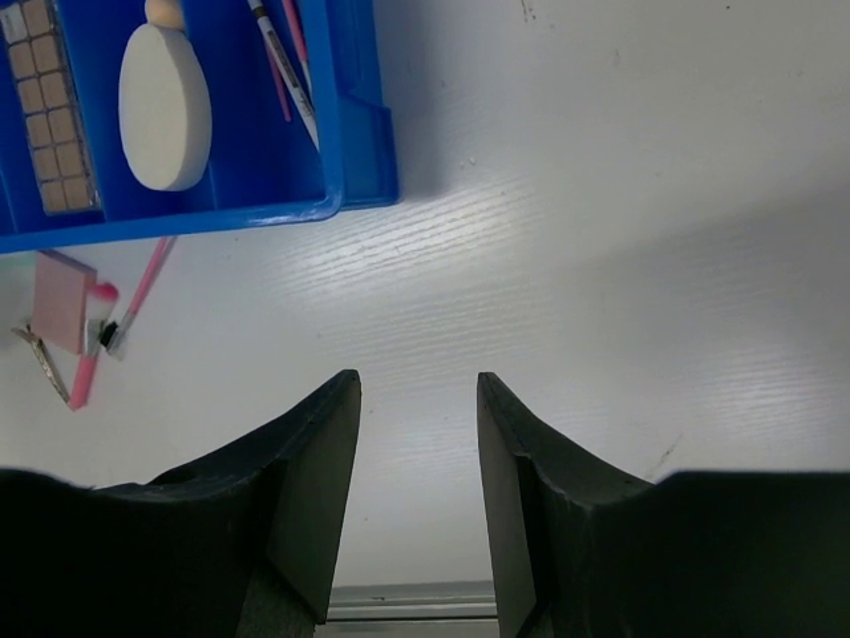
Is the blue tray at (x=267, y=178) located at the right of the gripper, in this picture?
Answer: no
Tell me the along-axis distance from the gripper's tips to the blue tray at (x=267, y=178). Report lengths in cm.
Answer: 18.8 cm
